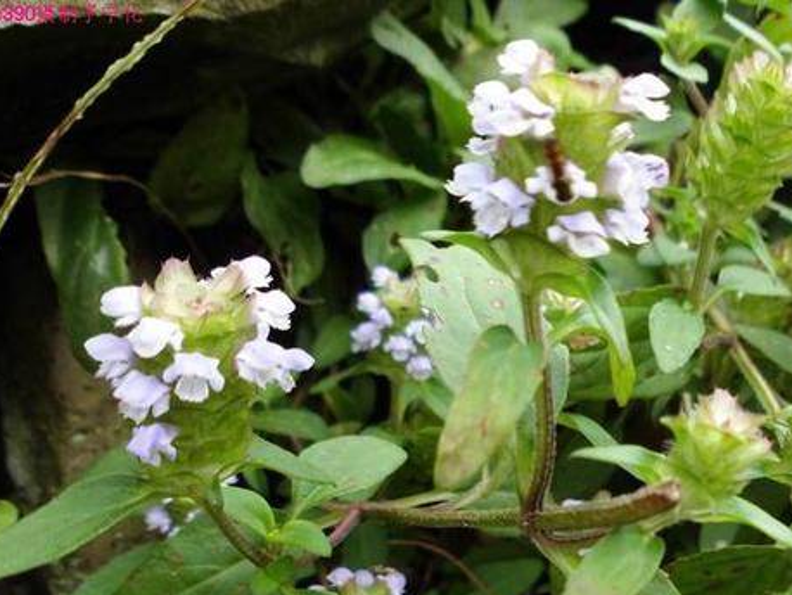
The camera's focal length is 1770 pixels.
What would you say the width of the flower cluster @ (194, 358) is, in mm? around 34 millimetres
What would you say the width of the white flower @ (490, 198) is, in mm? around 8 millimetres
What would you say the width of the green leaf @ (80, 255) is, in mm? around 16 millimetres
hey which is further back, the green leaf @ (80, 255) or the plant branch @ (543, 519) the green leaf
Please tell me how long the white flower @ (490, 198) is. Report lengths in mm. around 13 millimetres
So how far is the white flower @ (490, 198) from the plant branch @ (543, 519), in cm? around 5.7 centimetres
